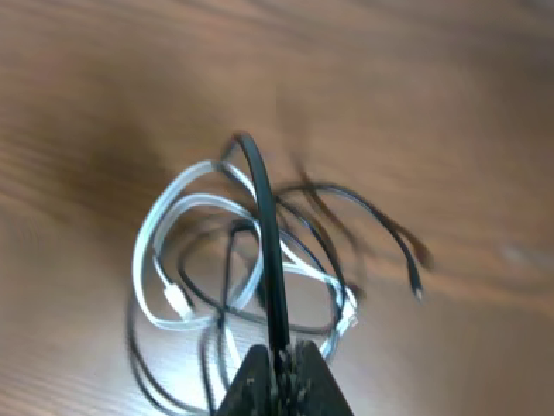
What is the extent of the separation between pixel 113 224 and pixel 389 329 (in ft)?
0.85

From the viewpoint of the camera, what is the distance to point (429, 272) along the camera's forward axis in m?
0.37

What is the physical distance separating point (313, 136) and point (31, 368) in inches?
13.11

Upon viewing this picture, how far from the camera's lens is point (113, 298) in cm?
40.9

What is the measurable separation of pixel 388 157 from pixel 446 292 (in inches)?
4.75

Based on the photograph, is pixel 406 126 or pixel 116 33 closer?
pixel 406 126

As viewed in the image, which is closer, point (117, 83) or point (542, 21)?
point (542, 21)

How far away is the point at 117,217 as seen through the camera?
16.36 inches

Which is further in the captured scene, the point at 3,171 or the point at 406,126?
the point at 3,171

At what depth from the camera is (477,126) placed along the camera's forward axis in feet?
1.25

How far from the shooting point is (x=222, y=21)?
420mm

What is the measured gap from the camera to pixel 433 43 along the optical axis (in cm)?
39.1

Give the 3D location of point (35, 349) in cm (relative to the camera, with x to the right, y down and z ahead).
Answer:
(-22.3, 13.0, 41.5)

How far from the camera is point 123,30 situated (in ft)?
1.42

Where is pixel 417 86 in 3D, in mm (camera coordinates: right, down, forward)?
(119, -102, 390)

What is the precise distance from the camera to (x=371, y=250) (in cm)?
38.2

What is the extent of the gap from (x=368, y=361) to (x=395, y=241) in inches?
3.98
